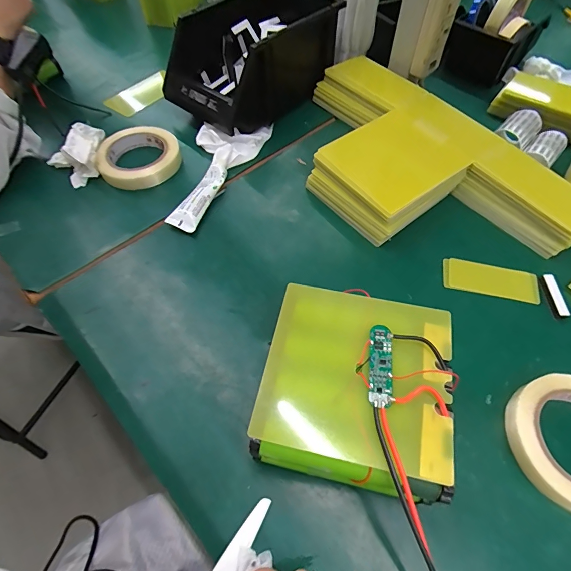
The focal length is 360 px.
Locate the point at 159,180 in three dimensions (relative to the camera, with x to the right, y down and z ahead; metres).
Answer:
(-0.172, -0.143, 0.490)

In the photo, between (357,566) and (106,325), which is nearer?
(357,566)

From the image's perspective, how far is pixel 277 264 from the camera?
1.386 feet

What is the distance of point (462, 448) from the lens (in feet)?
1.046

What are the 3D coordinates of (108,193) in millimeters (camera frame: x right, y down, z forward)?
(-236, -123, 479)

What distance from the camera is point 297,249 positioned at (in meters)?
0.435

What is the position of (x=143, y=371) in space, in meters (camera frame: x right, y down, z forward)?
(-0.138, 0.084, 0.349)

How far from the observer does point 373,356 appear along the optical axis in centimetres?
28.5

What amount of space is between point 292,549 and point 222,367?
6.37 inches

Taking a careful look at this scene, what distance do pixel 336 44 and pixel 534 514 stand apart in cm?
66.5

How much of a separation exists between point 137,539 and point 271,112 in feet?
1.950

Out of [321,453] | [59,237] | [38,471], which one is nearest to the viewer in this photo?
[321,453]

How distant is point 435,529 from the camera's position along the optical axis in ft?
0.926

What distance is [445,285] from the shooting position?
1.353 ft

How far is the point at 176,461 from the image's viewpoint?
31.4cm

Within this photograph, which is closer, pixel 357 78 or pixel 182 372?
pixel 182 372

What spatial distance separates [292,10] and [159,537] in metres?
0.794

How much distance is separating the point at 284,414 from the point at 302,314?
8.2cm

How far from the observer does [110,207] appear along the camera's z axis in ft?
1.528

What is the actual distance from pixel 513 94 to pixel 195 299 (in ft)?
1.881

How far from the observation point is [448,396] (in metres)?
0.270

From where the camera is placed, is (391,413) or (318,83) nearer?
(391,413)

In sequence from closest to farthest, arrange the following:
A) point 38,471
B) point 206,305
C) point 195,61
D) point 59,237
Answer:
point 206,305, point 59,237, point 195,61, point 38,471
